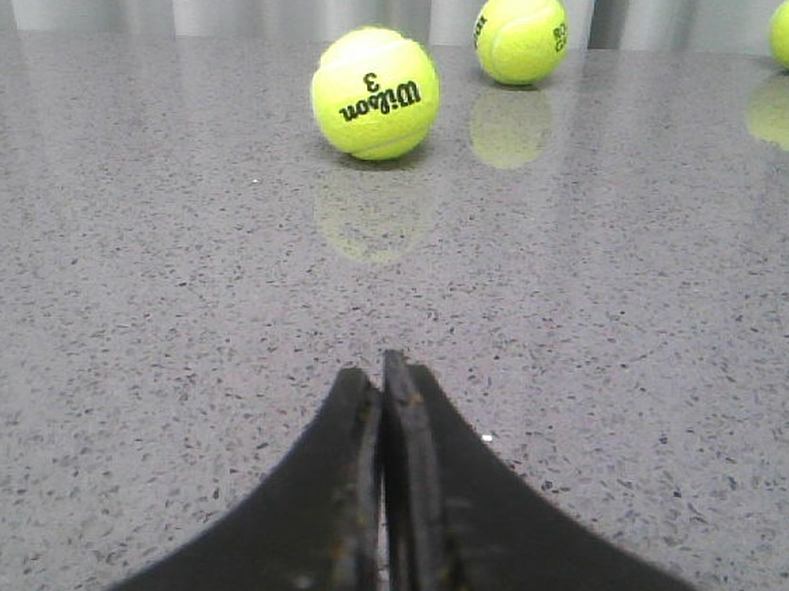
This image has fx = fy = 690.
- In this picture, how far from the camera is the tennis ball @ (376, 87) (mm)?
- Depth: 343 millimeters.
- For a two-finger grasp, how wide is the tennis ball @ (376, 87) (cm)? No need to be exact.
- 7 centimeters or so.
